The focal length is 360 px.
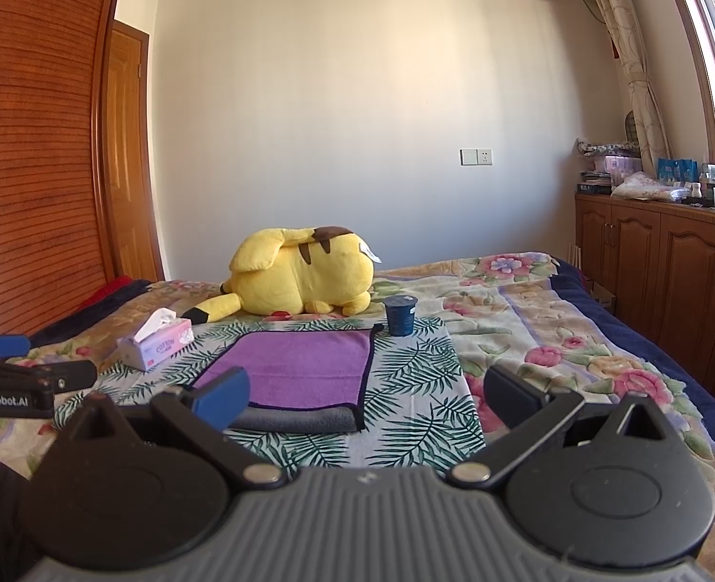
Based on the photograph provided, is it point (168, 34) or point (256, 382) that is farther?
point (168, 34)

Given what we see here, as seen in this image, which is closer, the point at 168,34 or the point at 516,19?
the point at 516,19

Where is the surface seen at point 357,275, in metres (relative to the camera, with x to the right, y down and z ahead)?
(0.001, -0.039, 0.881)

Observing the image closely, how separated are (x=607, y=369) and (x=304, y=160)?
1.75 metres

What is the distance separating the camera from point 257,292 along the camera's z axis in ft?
2.90

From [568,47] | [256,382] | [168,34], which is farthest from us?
[168,34]

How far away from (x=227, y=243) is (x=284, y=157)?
618 mm

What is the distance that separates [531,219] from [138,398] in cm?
191.4

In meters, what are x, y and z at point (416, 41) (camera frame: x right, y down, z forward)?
(0.310, -1.352, 1.559)

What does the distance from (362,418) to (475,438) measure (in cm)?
13.8

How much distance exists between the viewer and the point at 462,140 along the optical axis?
169.4 centimetres

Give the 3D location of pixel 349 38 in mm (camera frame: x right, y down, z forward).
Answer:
(-55, -1386, 1595)

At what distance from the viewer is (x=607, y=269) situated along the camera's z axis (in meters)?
1.41

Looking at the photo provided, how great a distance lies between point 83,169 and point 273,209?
1.15 metres

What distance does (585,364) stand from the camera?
51.5 centimetres

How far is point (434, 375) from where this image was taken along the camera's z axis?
1.753 feet

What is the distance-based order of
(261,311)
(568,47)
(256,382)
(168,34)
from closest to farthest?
(256,382), (261,311), (568,47), (168,34)

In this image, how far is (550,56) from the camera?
1.46 meters

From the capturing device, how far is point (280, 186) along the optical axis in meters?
1.89

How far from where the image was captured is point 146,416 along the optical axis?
7.7 cm

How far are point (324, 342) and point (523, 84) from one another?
5.855 ft

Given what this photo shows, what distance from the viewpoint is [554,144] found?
5.294 ft

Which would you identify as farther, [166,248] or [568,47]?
[166,248]
